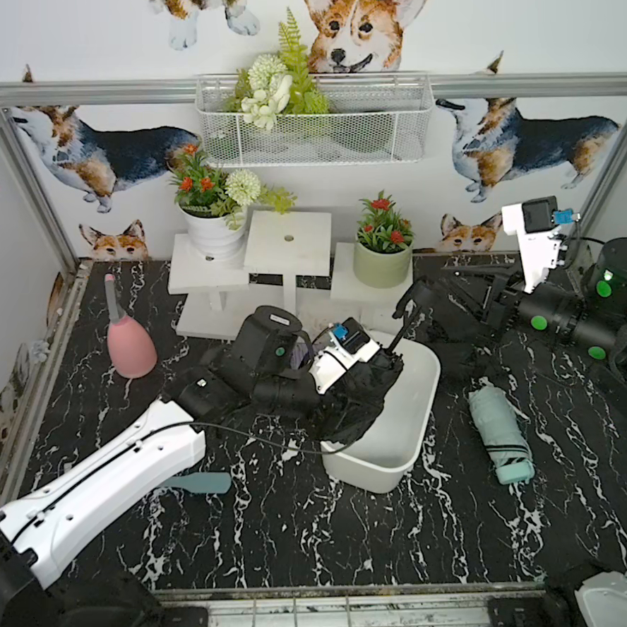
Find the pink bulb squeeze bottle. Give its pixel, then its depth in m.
(133, 353), 0.998 m
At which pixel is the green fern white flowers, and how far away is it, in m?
(270, 87), 0.807 m
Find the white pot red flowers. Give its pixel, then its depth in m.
(212, 209), 0.903 m
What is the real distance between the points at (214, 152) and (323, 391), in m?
0.488
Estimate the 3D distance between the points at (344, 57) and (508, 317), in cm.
61.5
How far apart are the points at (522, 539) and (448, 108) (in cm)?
77.2
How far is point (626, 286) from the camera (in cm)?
45.4
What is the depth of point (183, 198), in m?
0.932
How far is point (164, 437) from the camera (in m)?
0.502
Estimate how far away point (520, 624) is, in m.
0.753
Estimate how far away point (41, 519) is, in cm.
43.0
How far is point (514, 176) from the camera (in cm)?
113.0
